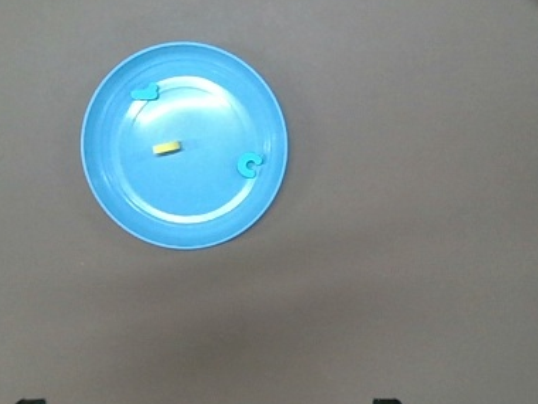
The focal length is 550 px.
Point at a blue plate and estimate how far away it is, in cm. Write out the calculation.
Pixel: (183, 129)
Edge pixels: (111, 72), (257, 218)
Apparent size = sqrt((257 - 111)**2 + (218 - 72)**2) = 206 px
Physical size ~ 19.7 cm
Depth = focal length * physical size / apparent size = 550 * 19.7 / 206 = 52.6 cm
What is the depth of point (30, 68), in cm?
53.3
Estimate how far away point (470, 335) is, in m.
0.58
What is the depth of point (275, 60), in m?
0.54
